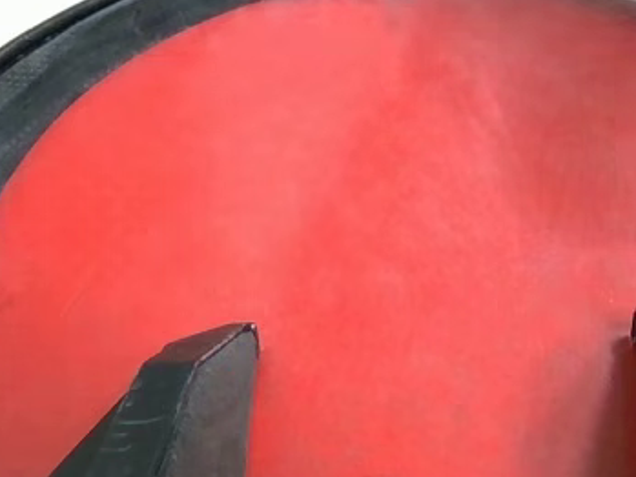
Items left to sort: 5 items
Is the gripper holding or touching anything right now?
It doesn't clearly hold anything, though its finger is over or against a red surface.
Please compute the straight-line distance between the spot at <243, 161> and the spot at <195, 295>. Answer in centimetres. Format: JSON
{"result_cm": 3.0}
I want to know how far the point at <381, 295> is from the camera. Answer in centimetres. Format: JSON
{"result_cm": 11.6}
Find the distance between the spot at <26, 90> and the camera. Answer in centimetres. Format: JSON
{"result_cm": 15.2}
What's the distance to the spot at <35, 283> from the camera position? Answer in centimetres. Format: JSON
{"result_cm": 12.4}
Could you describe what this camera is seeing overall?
A smooth red surface with a curved dark rim fills nearly the whole view. A dark gripper finger reaches in from the bottom left, and a bit of something dark shows at the right edge. A small patch of white is visible in the top left corner.
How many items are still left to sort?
5 items
